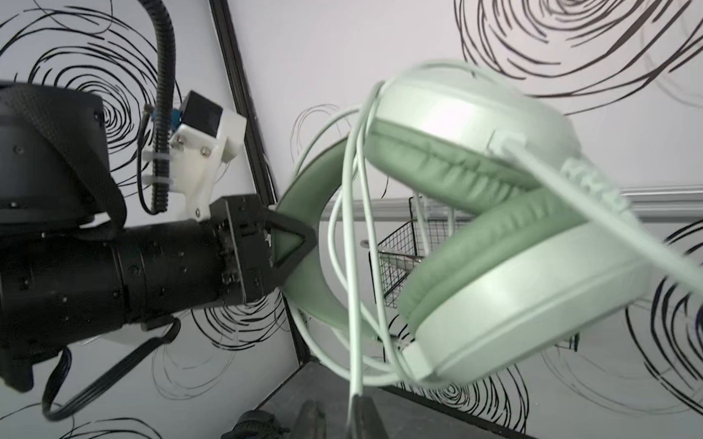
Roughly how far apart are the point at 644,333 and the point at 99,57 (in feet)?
3.267

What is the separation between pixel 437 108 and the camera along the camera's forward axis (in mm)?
144

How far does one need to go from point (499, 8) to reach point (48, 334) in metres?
0.584

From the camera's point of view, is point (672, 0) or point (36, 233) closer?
point (36, 233)

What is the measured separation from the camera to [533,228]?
0.404ft

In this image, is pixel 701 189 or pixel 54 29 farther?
pixel 54 29

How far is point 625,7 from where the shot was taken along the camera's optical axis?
0.411 m

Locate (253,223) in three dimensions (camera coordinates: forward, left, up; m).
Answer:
(0.214, 0.064, -0.003)

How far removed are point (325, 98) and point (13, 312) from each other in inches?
25.03

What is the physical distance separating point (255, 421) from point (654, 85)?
0.778 meters

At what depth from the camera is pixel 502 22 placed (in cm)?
48.5

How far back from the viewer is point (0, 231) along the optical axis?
143mm

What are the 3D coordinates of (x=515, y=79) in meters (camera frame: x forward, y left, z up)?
(0.498, -0.236, 0.190)

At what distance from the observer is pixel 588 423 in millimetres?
583

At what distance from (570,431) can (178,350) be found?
77.5 centimetres

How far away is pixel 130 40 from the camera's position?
641mm

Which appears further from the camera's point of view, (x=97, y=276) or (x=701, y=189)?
(x=701, y=189)

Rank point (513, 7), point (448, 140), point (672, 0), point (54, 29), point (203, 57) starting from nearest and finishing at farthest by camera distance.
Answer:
point (448, 140), point (672, 0), point (513, 7), point (54, 29), point (203, 57)

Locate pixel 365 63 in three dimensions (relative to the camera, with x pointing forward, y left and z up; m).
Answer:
(0.630, -0.024, 0.273)

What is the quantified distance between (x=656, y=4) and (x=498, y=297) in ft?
1.555

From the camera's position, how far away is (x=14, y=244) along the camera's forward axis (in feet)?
0.495

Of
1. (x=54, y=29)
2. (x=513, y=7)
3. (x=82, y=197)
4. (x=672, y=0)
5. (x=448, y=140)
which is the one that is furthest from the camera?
(x=54, y=29)

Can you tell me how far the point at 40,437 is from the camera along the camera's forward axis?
52.9 cm
